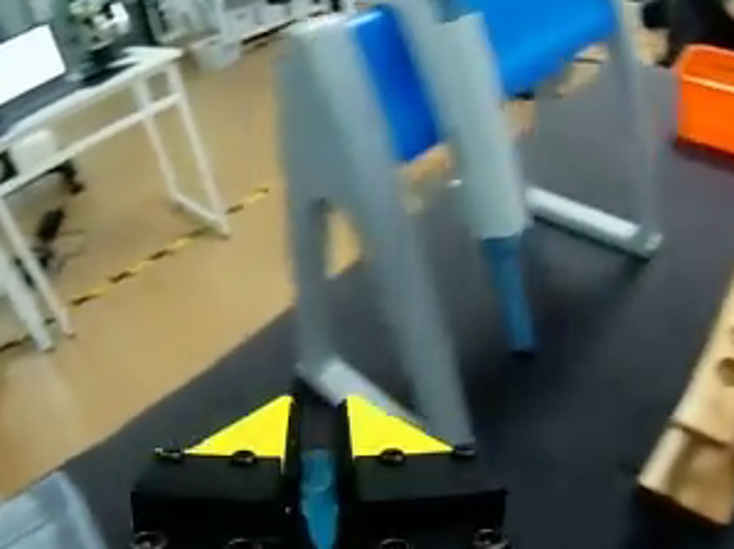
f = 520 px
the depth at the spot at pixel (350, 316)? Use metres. 0.455m
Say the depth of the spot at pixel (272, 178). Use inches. 90.7in
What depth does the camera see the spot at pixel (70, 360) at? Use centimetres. 155.6cm
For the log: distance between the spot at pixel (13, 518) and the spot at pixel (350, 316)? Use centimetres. 32.1cm
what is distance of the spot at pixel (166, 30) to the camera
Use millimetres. 5032mm
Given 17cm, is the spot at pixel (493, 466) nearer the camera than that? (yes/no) no
